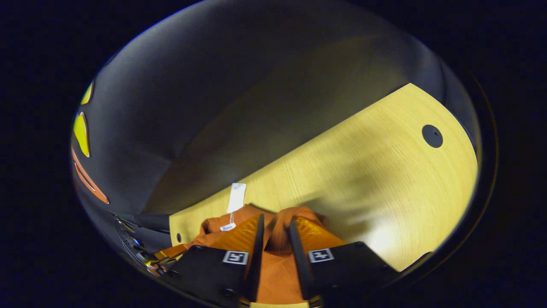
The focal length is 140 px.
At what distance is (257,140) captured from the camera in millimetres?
206

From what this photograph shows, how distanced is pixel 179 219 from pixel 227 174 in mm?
428

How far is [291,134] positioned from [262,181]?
140 millimetres

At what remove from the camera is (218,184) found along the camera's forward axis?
307 mm

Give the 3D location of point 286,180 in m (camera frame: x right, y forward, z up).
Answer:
(0.024, 0.275, -0.054)

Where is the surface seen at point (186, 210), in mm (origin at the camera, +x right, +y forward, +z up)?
(-348, 424, -238)

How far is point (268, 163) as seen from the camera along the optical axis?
308 millimetres

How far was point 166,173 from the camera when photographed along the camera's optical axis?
179 millimetres

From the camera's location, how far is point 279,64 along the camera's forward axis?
10.3 centimetres

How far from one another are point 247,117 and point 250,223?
0.13m

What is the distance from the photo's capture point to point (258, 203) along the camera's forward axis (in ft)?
0.92

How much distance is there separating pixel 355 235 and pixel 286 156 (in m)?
0.23

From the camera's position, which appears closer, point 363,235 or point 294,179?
point 363,235

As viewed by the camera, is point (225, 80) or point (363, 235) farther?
point (363, 235)

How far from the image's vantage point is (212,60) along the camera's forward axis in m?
0.08

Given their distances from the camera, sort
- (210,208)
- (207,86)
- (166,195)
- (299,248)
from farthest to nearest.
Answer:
1. (210,208)
2. (166,195)
3. (207,86)
4. (299,248)

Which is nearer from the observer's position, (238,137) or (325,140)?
(238,137)

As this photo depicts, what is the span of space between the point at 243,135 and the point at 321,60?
0.15m

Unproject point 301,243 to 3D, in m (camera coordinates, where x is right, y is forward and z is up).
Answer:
(0.020, 0.084, -0.074)

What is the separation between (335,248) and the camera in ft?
0.21

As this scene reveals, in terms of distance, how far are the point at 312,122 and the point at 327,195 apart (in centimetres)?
14.3

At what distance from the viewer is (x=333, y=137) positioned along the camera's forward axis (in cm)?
26.7

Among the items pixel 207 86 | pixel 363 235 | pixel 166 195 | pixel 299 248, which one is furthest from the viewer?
pixel 166 195
